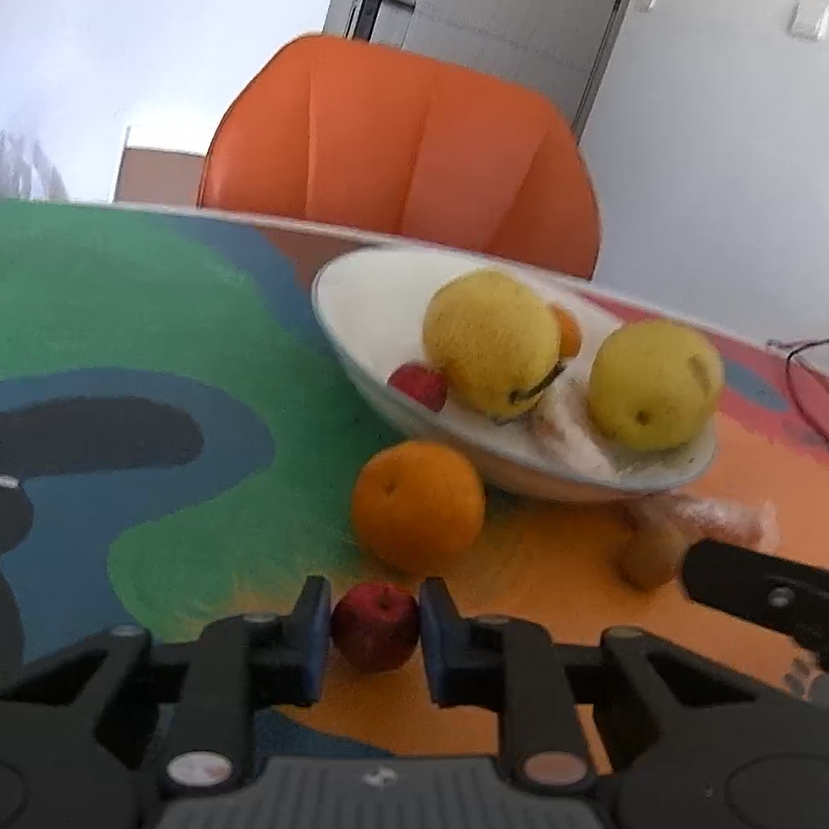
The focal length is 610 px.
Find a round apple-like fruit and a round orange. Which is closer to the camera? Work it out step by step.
Round apple-like fruit: pixel (375, 627), depth ≈ 13.3 cm
Round orange: pixel (416, 506), depth ≈ 17.6 cm
Compare the depths: 13.3 < 17.6
Closer: round apple-like fruit
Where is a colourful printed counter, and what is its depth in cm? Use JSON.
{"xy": [59, 329], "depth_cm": 25.5}
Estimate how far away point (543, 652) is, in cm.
9.2
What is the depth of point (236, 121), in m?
0.565
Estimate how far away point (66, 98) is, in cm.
139.3
